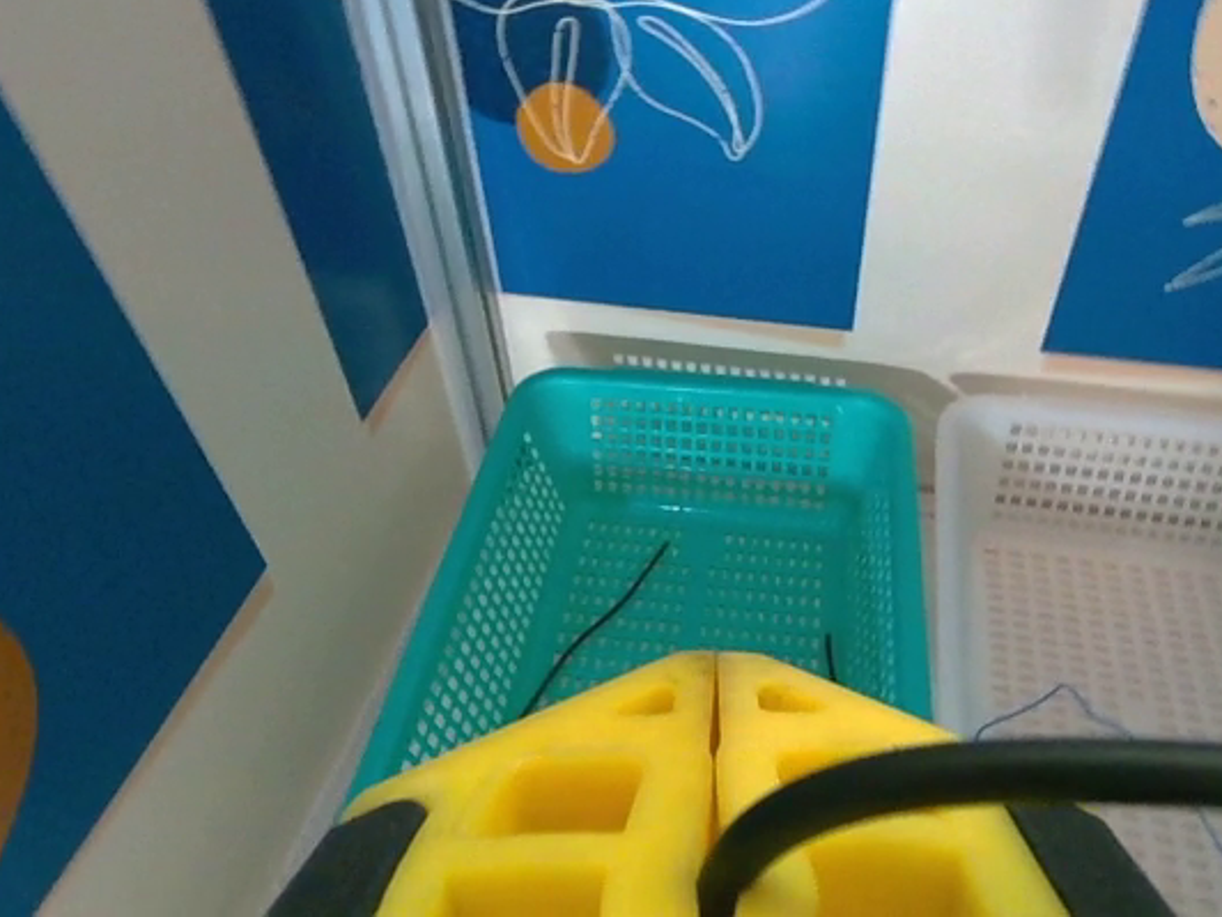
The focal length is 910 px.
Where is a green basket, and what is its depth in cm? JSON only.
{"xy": [775, 486], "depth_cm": 63.6}
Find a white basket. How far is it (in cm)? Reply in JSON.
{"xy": [1218, 578], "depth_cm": 60.2}
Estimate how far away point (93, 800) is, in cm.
36.7
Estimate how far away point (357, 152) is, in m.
0.511
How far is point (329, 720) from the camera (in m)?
0.543
